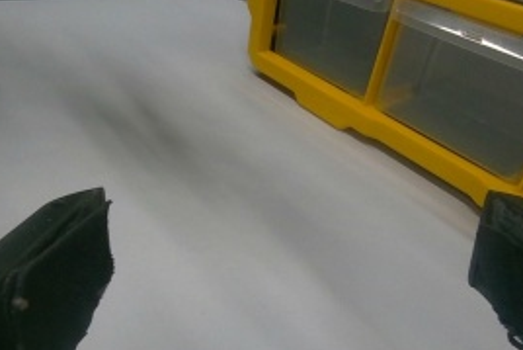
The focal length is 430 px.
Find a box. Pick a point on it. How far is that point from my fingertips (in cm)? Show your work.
Where the fingertips would meet: at (280, 212), depth ≈ 11.2 cm
Box: at (479, 85), depth ≈ 25.6 cm
Ahead = object depth − fingertip depth = 25.6 − 11.2 = 14.4 cm
Right of the fingertips ≈ 13.2 cm
Down from the fingertips ≈ -6.8 cm
Distance = √(ahead² + right² + down²) = √(14.4² + 13.2² + (-6.8)²) = 20.7 cm
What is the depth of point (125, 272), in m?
0.207
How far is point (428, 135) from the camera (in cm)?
29.5
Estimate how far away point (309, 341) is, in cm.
18.8
